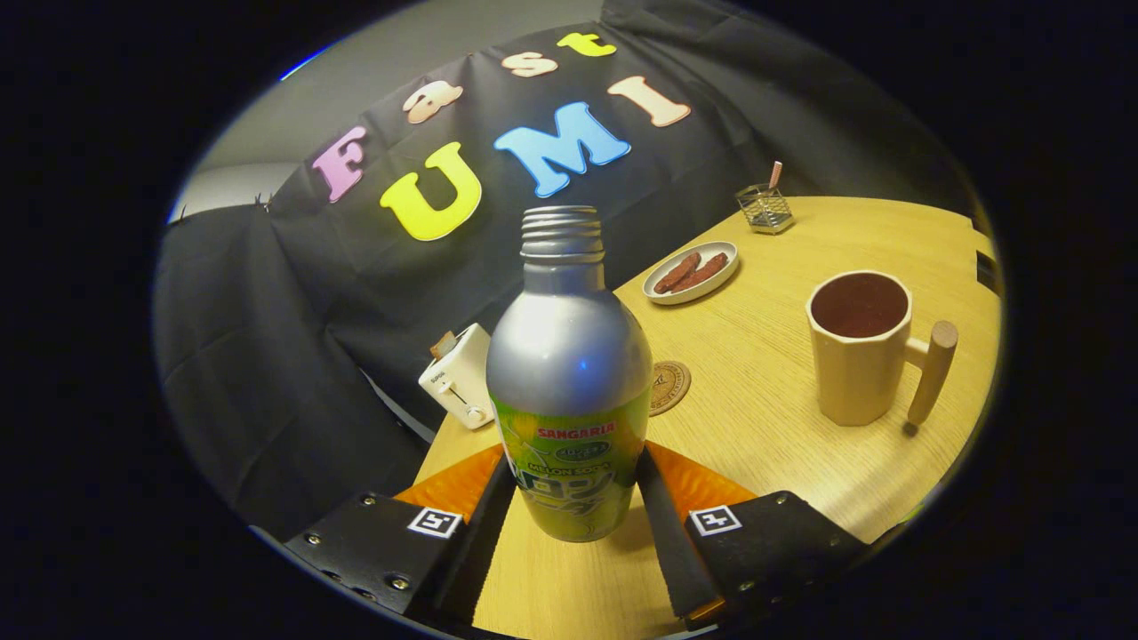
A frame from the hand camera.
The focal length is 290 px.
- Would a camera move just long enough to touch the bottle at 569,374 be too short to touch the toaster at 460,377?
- yes
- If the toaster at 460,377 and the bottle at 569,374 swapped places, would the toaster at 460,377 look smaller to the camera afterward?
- no
